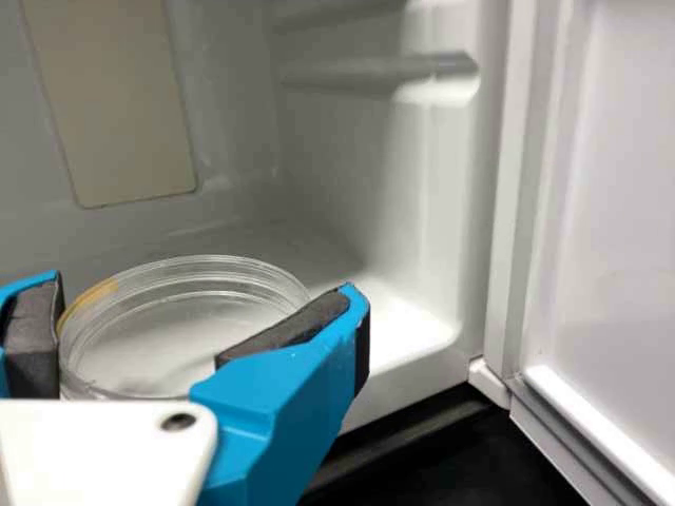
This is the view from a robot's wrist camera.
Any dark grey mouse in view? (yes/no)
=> No
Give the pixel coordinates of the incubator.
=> (401, 315)
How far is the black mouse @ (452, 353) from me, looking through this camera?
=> Not found
